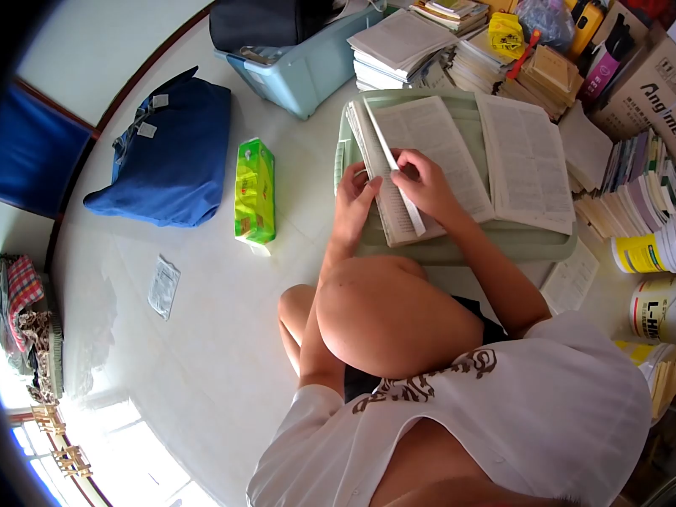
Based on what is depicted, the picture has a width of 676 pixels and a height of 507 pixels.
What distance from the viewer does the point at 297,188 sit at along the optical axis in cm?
92.0

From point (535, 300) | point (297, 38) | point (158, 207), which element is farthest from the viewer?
point (158, 207)

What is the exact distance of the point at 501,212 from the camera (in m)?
0.412

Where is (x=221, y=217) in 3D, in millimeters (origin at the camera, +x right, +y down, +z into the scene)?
(-459, -136, 938)

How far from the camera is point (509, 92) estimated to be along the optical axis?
0.644 metres

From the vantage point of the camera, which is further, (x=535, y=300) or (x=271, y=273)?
(x=271, y=273)

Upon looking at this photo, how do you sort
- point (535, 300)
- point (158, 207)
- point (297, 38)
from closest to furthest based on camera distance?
point (535, 300) → point (297, 38) → point (158, 207)

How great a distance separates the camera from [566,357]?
0.173 metres

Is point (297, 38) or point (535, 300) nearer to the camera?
point (535, 300)

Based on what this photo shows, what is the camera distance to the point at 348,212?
416 millimetres

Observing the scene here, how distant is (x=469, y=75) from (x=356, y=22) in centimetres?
49.2

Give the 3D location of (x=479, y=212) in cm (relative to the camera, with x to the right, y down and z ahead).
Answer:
(25.3, -7.4, 41.2)

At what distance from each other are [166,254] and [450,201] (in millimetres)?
1144

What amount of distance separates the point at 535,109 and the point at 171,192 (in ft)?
3.590

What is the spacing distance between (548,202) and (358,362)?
494mm

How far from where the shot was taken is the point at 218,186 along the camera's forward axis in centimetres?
87.2

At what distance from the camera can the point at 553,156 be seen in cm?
42.1

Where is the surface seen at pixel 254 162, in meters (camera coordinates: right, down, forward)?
(-0.281, -0.295, 0.787)

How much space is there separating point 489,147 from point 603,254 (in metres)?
0.824

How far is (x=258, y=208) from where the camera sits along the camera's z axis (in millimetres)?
777

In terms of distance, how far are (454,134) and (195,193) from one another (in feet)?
2.738

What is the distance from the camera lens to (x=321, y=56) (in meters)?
0.679
